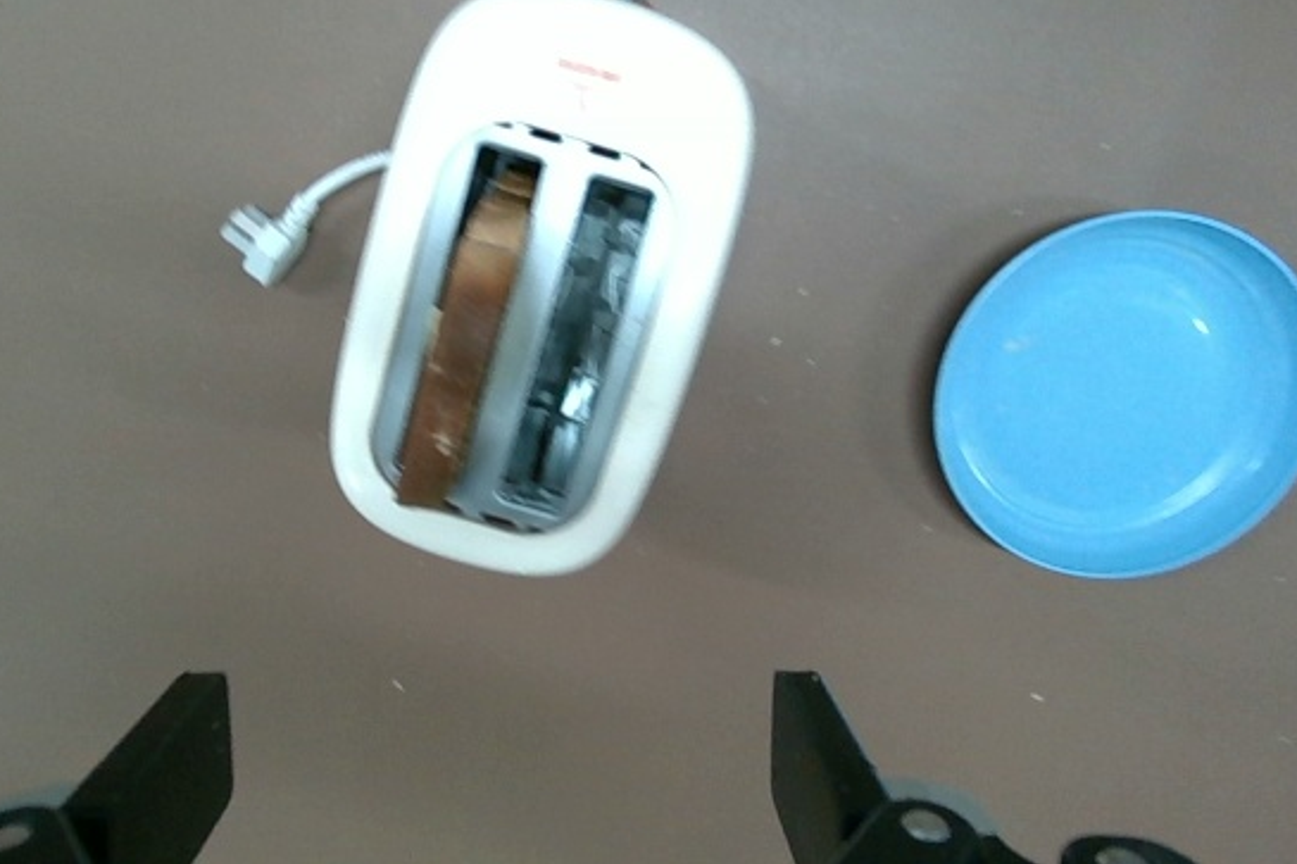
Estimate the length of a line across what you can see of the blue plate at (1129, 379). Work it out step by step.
Actual size: about 19.7 cm
Edges: (1125, 213), (1125, 574)
Apparent size = 574 - 213 = 361 px
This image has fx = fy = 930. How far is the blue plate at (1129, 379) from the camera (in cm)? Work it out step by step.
Distance = focal length * actual size / apparent size = 930 * 19.7 / 361 = 50.8 cm
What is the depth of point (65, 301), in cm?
51.4
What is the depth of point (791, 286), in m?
0.494
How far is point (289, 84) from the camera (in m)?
0.482
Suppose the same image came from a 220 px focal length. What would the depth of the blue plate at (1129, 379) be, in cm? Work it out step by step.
Distance = focal length * actual size / apparent size = 220 * 19.7 / 361 = 12.0 cm
